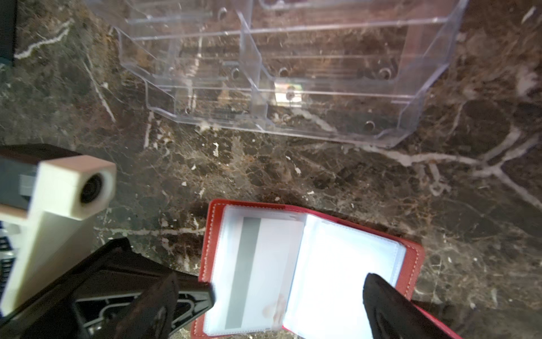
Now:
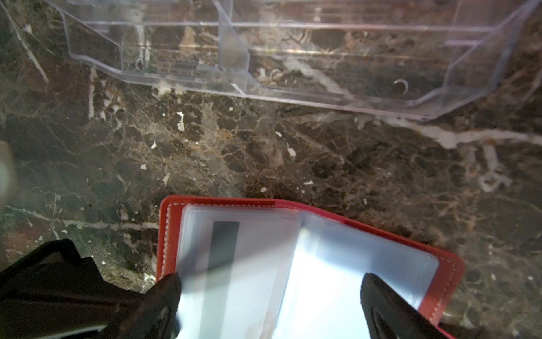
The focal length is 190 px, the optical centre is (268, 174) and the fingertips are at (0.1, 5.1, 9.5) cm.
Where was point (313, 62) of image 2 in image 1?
[311, 109]
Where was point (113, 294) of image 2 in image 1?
[169, 274]
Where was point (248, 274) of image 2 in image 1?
[266, 261]
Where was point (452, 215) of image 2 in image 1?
[414, 213]
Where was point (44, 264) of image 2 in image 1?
[115, 255]
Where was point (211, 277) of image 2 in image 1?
[239, 262]
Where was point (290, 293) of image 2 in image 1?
[298, 278]
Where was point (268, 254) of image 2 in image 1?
[281, 247]
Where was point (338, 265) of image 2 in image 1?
[335, 253]
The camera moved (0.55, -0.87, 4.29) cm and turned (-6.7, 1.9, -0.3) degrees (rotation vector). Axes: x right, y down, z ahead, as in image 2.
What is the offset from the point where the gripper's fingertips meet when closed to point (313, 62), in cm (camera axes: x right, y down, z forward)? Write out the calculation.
In image 1: (311, 109)
Lens distortion: small
Without the rotation = (311, 109) rotated by (6.7, -1.9, 0.3) degrees = (307, 84)
Parallax in y = 84 - 62 = 22 px
Pixels from centre = 84 - 174 = -90 px
Depth = (focal length * move down - pixels from centre * move ahead) / parallax = (190 * (-0.87) - (-90) * 4.29) / 22 = (-165.3 - (-386.1)) / 22 = 220.8 / 22 = 10.0 cm
Right of the camera: about 2.4 cm
Down from the camera: about -5.5 cm
From the fingertips = (right, down, depth) - fingertips = (2.4, -5.5, 10.0) - (0.1, 5.1, 9.5) = (2.3, -10.6, 0.5) cm
Would closing now pinch that exact spot? no
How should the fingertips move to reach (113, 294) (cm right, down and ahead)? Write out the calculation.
In image 1: (169, 274)
Lens distortion: small
Without the rotation = (169, 274) rotated by (6.7, -1.9, 0.3) degrees = (166, 248)
Parallax in x = 166 - 113 = 53 px
Pixels from centre = 166 - 268 = -102 px
Depth = (focal length * move right - pixels from centre * move ahead) / parallax = (190 * 0.55 - (-102) * 4.29) / 53 = (104.5 - (-437.58)) / 53 = 542.08 / 53 = 10.2 cm
Right of the camera: about -8.4 cm
Down from the camera: about 6.0 cm
From the fingertips = (right, down, depth) - fingertips = (-8.4, 6.0, 10.2) - (0.1, 5.1, 9.5) = (-8.5, 0.9, 0.7) cm
Would closing now pinch that exact spot? no
